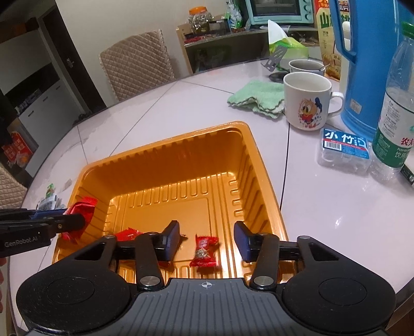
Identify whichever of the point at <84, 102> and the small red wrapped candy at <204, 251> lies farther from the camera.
point at <84, 102>

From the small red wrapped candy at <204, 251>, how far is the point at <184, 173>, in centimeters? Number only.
12.6

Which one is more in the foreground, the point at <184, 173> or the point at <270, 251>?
point at <270, 251>

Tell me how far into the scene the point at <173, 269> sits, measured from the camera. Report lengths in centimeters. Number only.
21.1

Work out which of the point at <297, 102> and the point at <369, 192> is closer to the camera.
point at <369, 192>

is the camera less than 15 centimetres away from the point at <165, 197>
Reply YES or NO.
NO.

